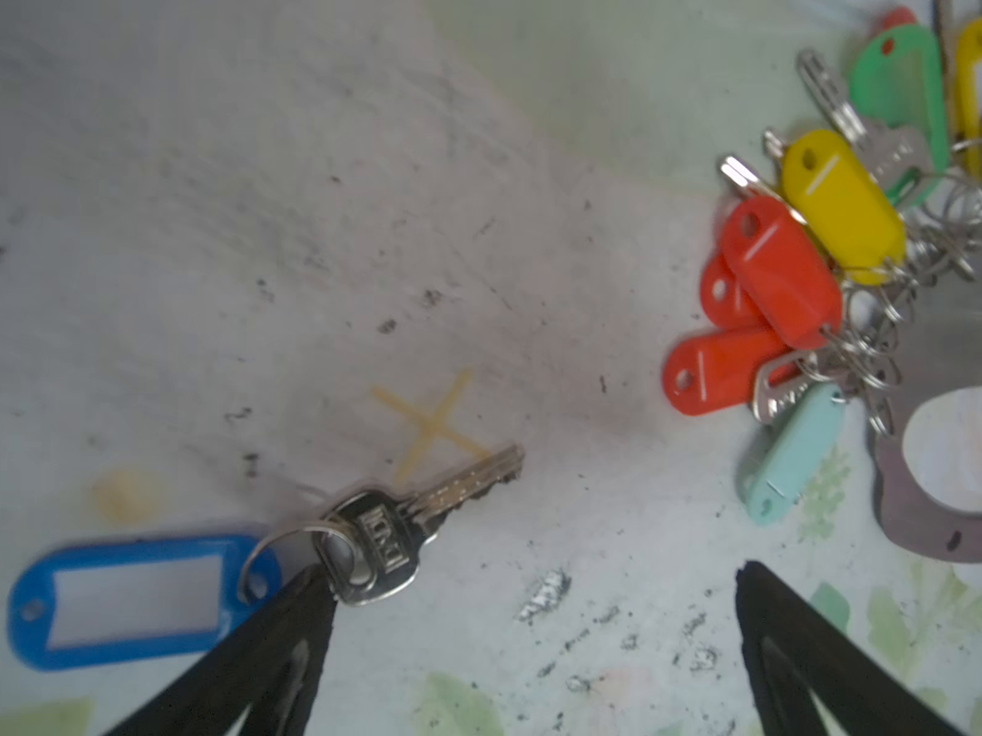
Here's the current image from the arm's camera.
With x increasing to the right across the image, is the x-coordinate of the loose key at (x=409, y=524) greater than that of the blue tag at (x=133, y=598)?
Yes

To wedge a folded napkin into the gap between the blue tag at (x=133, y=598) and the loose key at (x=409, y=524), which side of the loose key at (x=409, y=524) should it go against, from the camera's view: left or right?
Left

